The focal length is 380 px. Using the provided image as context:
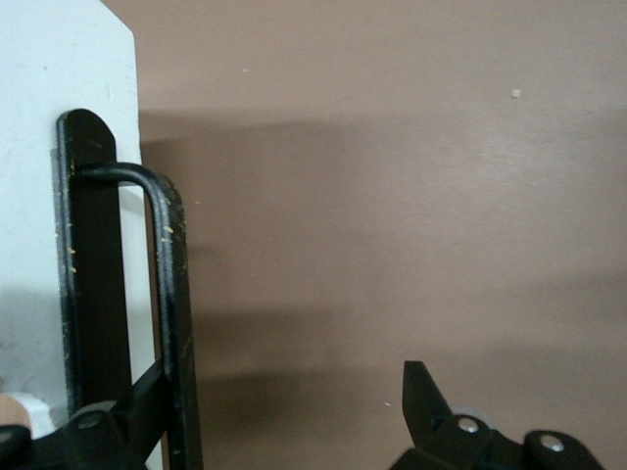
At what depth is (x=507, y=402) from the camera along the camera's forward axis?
261 millimetres

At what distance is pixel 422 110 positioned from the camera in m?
0.27

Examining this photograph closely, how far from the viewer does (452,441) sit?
0.10 m

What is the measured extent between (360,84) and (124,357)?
230 mm

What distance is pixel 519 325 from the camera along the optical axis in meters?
0.26

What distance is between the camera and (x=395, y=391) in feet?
0.89

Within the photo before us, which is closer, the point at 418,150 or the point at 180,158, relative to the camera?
the point at 418,150

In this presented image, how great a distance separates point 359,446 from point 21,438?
0.747ft

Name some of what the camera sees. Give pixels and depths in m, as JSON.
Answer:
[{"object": "handle", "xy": [168, 294], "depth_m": 0.135}]

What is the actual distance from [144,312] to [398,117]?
208 mm

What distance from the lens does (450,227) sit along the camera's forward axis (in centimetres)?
26.7

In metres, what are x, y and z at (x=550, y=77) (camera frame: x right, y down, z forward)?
(0.162, -0.112, 0.260)

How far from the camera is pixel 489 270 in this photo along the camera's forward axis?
0.26 meters

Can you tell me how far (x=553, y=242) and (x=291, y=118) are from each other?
8.05 inches

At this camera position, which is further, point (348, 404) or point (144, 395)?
point (348, 404)

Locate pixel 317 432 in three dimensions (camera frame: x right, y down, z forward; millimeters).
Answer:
(1, 142, 277)

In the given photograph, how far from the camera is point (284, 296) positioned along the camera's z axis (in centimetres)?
28.1
